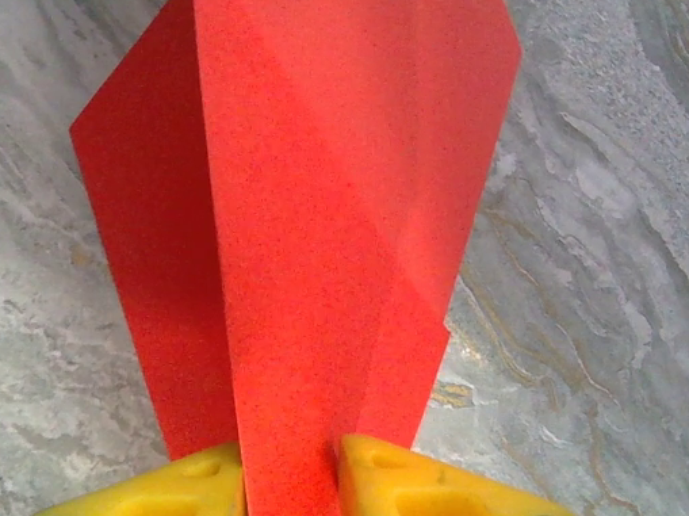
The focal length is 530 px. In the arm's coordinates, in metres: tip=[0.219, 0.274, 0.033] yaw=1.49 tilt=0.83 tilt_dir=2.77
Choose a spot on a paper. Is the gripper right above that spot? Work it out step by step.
Paper: pixel (318, 183)
Where the gripper would land: (298, 464)
Gap right in the image ≈ 0.005 m
Gap up in the image ≈ 0.056 m
Image right, in the arm's axes = (cos(yaw), sin(yaw)) = (cos(1.49), sin(1.49)) = (0.081, 0.997)
Image up, in the arm's axes = (-sin(yaw), cos(yaw)) = (-0.997, 0.081)
Move = gap right * image right + gap up * image up = 0.005 * (0.081, 0.997) + 0.056 * (-0.997, 0.081) = (-0.055, 0.010) m
New position = tip + move = (0.219, 0.274) + (-0.055, 0.010) = (0.164, 0.284) m
Distance to move = sqrt((-0.055)^2 + 0.010^2) = 0.056 m
Lined up (within 0.02 m)? 0.056 >= 0.02, so no
